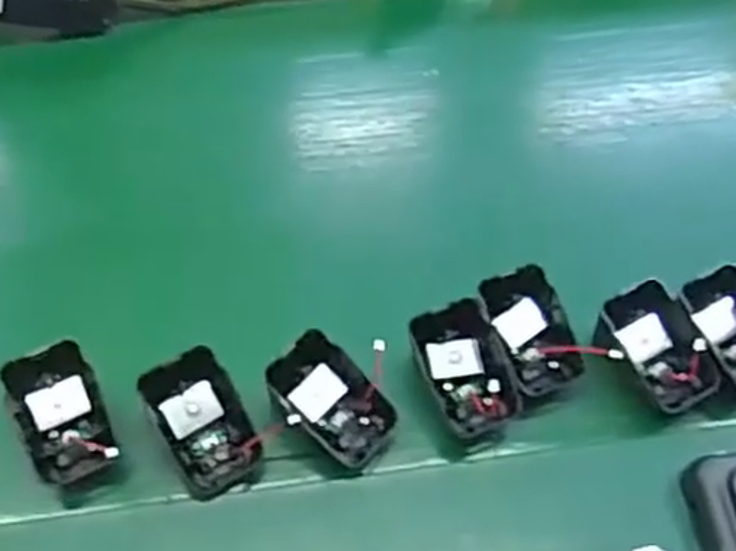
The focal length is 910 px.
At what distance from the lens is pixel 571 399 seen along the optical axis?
505 millimetres

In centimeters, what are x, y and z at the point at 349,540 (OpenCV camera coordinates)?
(-0.9, 12.8, 44.3)

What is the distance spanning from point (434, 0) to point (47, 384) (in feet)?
1.593

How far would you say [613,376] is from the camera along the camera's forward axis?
513mm

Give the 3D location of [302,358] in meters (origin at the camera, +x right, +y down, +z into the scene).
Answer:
(-0.034, 0.044, 0.476)

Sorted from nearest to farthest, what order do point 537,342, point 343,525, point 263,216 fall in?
point 343,525, point 537,342, point 263,216

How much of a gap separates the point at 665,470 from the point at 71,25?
0.512m

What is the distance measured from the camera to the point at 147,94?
81.2 centimetres

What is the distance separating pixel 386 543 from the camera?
1.459 ft

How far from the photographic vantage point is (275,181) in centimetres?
89.5

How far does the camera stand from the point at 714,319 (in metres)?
0.541

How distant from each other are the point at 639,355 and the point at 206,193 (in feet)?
1.651

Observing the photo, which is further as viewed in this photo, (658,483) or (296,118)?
(296,118)

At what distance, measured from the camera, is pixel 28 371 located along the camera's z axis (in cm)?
46.1

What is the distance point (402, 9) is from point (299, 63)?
10.3cm

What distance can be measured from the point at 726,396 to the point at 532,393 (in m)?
0.111

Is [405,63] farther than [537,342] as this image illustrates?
Yes

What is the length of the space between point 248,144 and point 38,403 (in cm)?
43.7

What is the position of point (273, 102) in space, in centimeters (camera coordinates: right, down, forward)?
(-8.8, -16.1, 83.2)

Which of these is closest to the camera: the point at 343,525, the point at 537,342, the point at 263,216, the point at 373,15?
the point at 343,525

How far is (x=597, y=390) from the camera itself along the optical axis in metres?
0.510

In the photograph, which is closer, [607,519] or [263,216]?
[607,519]

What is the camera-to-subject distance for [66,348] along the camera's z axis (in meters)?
0.468
